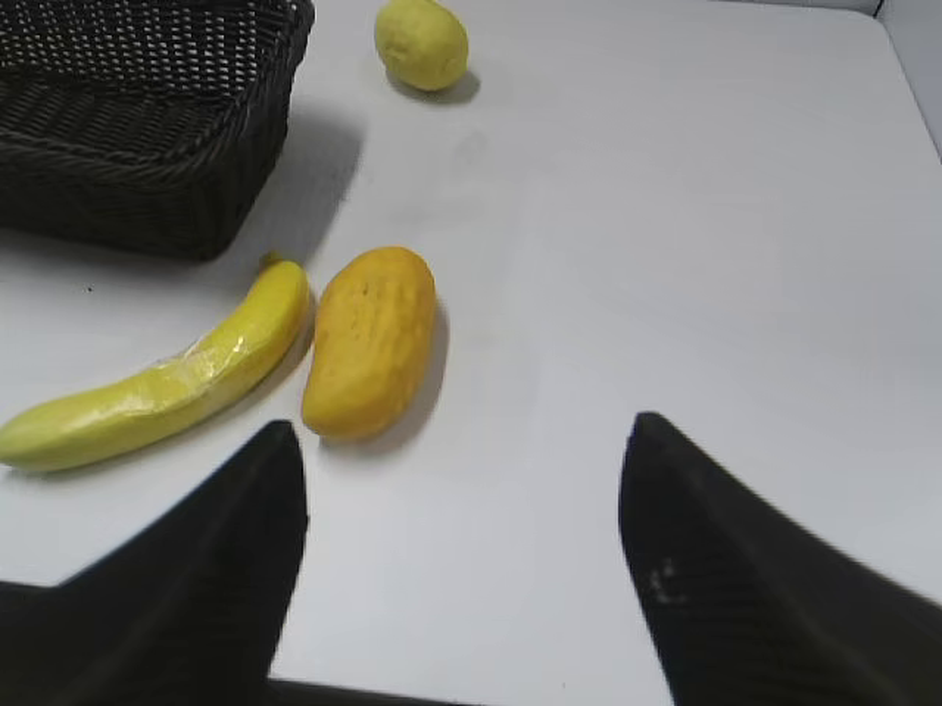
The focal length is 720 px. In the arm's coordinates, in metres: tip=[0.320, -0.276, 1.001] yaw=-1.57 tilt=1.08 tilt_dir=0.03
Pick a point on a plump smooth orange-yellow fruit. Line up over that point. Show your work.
Plump smooth orange-yellow fruit: at (368, 341)
Going straight down, the gripper lands: below the image
Offset right in the image ≈ -0.051 m
Offset up in the image ≈ 0.155 m
Image right, in the arm's axes = (cos(yaw), sin(yaw)) = (cos(-1.57), sin(-1.57)) = (0.001, -1.000)
Image up, in the arm's axes = (-sin(yaw), cos(yaw)) = (1.000, 0.001)
Move = offset right · image right + offset up · image up = -0.051 · (0.001, -1.000) + 0.155 · (1.000, 0.001) = (0.155, 0.051) m
Target = tip + move = (0.320, -0.276) + (0.155, 0.051) = (0.475, -0.225) m
Length of the move = √(0.155² + 0.051²) = 0.163 m
Lined up before moving (within 0.02 m)? 0.163 ≥ 0.02, so no
